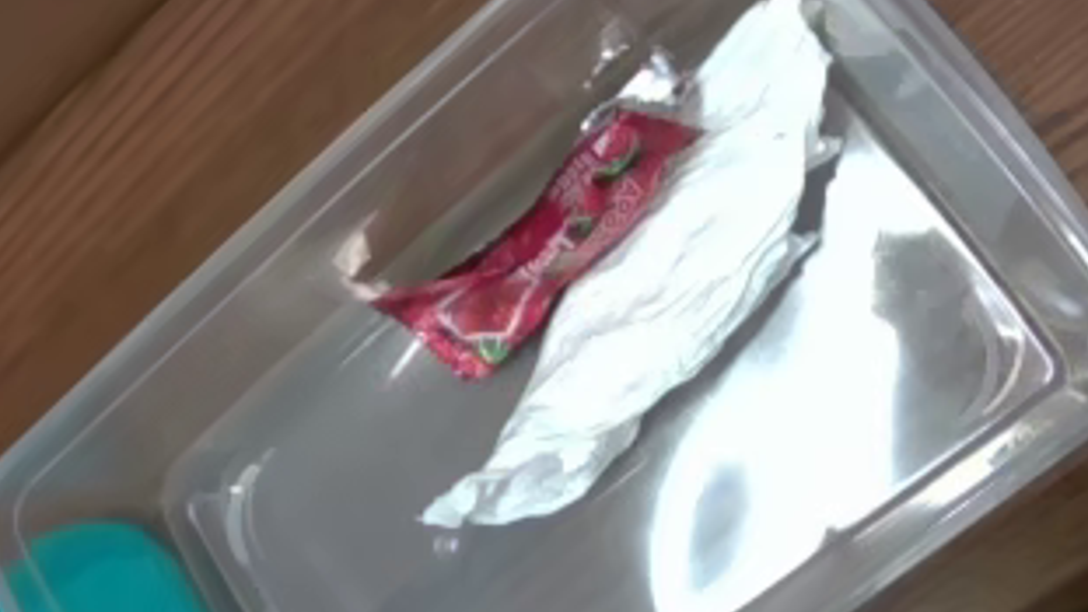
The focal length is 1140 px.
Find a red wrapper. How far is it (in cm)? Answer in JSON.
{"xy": [477, 309], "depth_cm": 38.7}
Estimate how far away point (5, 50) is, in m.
0.446
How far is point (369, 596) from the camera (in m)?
0.432
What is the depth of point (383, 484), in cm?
43.1
